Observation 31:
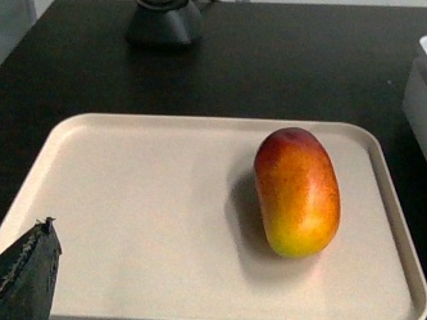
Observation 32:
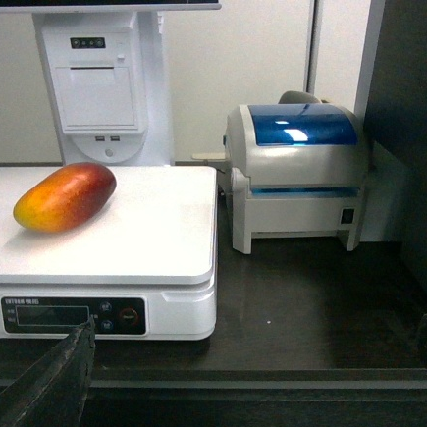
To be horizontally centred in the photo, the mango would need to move right.
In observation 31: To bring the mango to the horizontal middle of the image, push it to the left.
